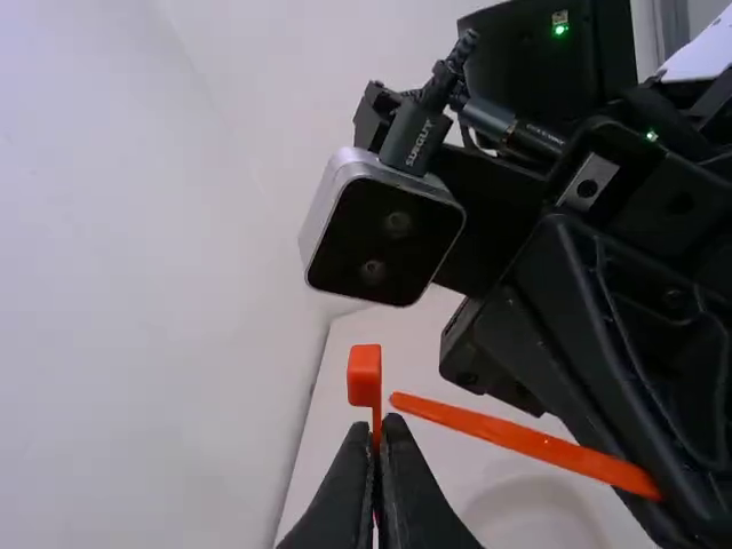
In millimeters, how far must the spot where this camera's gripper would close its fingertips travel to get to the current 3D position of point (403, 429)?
13

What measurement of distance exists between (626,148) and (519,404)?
0.095 meters

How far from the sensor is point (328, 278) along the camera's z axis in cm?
13.8

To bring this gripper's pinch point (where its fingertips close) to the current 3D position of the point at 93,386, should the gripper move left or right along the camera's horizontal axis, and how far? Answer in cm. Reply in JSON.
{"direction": "left", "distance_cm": 28.1}

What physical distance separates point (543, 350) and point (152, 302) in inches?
21.40

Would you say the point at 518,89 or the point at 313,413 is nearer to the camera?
the point at 518,89

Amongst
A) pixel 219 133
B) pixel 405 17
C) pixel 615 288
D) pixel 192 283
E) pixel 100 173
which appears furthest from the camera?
pixel 219 133

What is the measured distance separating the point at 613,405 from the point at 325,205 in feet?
0.298

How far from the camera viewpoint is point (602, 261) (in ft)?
0.396

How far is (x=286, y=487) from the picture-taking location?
66.8cm

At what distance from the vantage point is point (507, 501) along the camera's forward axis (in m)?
0.490

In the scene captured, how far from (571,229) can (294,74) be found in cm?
82.1

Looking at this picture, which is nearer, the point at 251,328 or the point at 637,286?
the point at 637,286

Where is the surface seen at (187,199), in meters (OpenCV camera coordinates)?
(-0.295, -0.124, 0.695)

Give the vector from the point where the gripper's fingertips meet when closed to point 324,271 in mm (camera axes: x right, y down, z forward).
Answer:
(-16, -37, 42)

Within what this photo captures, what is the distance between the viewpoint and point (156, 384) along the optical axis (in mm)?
512

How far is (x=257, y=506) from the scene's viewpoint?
1.968 feet

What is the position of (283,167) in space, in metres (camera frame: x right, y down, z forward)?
(-0.190, -0.228, 0.913)

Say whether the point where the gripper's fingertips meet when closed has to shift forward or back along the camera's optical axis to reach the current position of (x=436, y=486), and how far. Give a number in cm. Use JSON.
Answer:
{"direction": "back", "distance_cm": 3.0}

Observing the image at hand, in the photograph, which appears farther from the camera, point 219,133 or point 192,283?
point 219,133

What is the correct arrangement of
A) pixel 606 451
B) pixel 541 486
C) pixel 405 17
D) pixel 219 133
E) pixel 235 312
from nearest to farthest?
pixel 606 451
pixel 541 486
pixel 235 312
pixel 405 17
pixel 219 133

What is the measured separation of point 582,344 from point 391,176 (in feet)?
0.221

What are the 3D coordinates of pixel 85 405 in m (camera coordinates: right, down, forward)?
(-0.279, 0.121, 0.424)

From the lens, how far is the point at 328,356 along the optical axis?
0.935m

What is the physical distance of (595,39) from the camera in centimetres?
18.3

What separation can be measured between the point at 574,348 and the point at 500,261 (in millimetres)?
54

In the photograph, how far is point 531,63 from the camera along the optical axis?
0.184 meters
